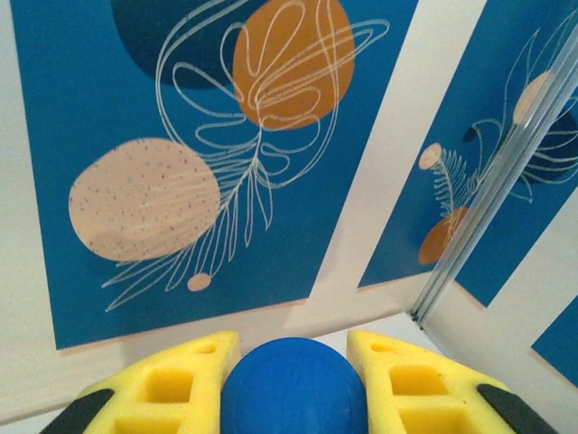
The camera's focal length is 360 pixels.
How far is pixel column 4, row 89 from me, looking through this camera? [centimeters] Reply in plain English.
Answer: Looking through the camera, pixel column 4, row 89 is about 30.2 centimeters away.
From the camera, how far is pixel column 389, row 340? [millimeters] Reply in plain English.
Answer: The camera sees pixel column 389, row 340 at a depth of 83 millimeters.
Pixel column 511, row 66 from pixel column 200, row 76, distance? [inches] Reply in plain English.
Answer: Straight-line distance, pixel column 511, row 66 to pixel column 200, row 76: 20.8 inches.
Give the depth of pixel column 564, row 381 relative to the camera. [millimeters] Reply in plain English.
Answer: Seen from the camera, pixel column 564, row 381 lies at a depth of 683 millimeters.
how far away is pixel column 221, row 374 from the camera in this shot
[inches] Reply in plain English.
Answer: The estimated depth of pixel column 221, row 374 from the camera is 2.8 inches.
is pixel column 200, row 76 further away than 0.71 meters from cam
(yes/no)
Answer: no
